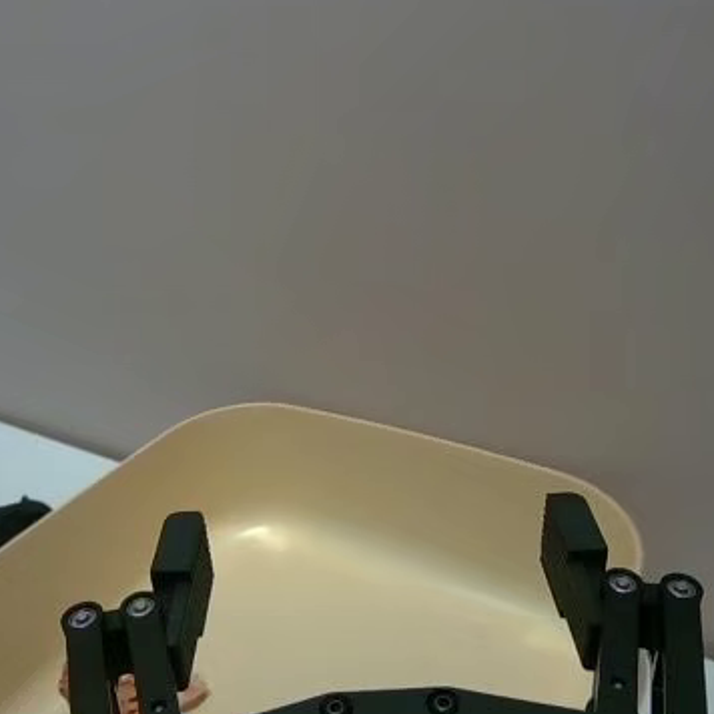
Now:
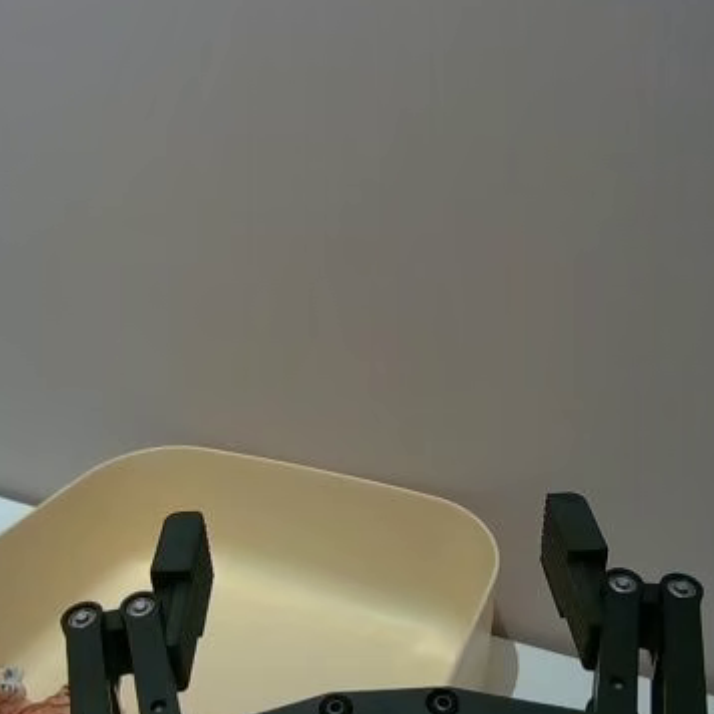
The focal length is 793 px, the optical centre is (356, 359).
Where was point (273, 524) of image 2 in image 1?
[366, 492]
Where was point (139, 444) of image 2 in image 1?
[220, 400]
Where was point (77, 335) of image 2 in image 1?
[155, 282]
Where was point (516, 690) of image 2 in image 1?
hidden
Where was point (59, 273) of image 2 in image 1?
[136, 213]
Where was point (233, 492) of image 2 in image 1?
[323, 455]
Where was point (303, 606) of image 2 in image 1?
[398, 582]
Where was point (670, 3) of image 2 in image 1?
out of view
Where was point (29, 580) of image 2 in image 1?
[105, 545]
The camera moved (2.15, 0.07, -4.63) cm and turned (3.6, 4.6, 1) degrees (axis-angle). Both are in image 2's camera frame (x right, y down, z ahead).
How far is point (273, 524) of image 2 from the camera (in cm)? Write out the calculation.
In image 1: (366, 492)
Lens distortion: small
Corrected for the turn = (366, 492) rotated by (-3.6, -4.6, -1) degrees = (305, 545)
Shift in x = 305 − 273 = 32 px
Pixels from centre = 305 − 356 = -51 px
Depth = (focal length × move right − pixels from centre × move ahead) / shift = (793 × 2.15 − (-51) × (-4.63)) / 32 = (1704.95 − 236.13) / 32 = 1468.82 / 32 = 45.9 cm
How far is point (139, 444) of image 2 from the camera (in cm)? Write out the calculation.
In image 1: (220, 400)
Lens distortion: small
Corrected for the turn = (220, 400) rotated by (-3.6, -4.6, -1) degrees = (154, 454)
Shift in x = 154 − 139 = 15 px
Pixels from centre = 154 − 356 = -202 px
Depth = (focal length × move right − pixels from centre × move ahead) / shift = (793 × 2.15 − (-202) × (-4.63)) / 15 = (1704.95 − 935.26) / 15 = 769.69 / 15 = 51.3 cm
